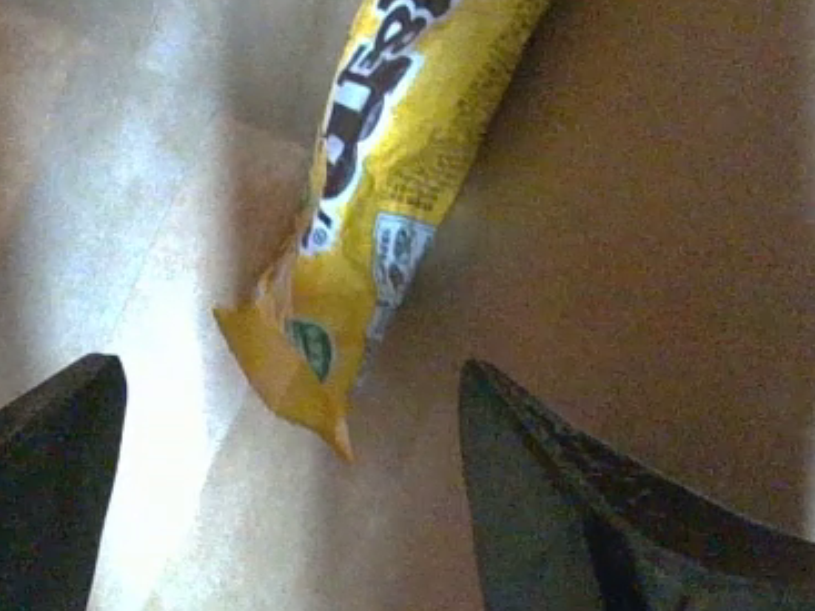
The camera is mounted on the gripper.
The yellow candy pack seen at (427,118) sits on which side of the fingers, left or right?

right

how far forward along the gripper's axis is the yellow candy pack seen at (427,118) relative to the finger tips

approx. 47 mm

